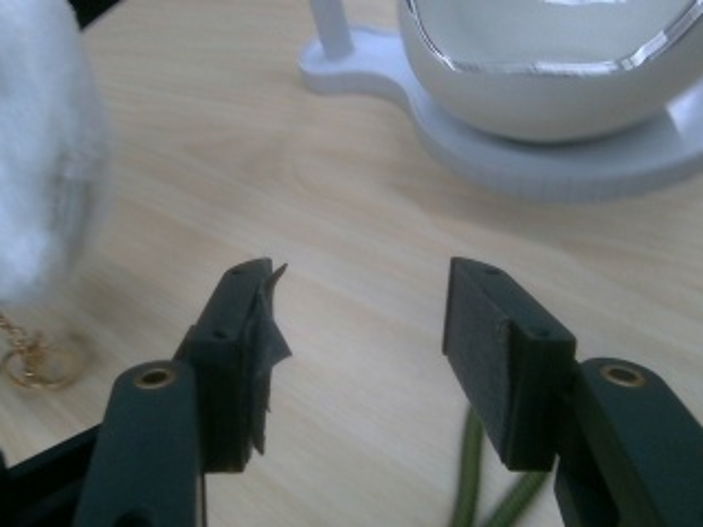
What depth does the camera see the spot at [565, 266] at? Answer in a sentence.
I'd say 205 mm.
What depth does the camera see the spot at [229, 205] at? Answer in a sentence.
I'd say 273 mm.
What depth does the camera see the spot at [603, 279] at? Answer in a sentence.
I'd say 198 mm.
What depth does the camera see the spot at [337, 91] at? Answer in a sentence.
I'd say 310 mm.
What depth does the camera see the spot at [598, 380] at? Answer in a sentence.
I'd say 70 mm.
